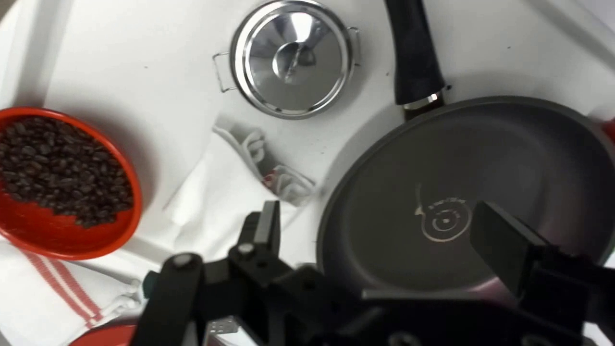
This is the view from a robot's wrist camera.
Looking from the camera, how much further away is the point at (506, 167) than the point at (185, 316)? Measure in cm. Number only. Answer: 29.4
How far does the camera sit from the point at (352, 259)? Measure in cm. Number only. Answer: 42.2
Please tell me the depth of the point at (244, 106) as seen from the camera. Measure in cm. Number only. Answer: 34.9
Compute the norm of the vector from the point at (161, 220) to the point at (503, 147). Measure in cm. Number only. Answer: 38.2
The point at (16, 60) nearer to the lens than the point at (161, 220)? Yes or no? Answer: yes
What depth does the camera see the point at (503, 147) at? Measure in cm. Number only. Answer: 37.1
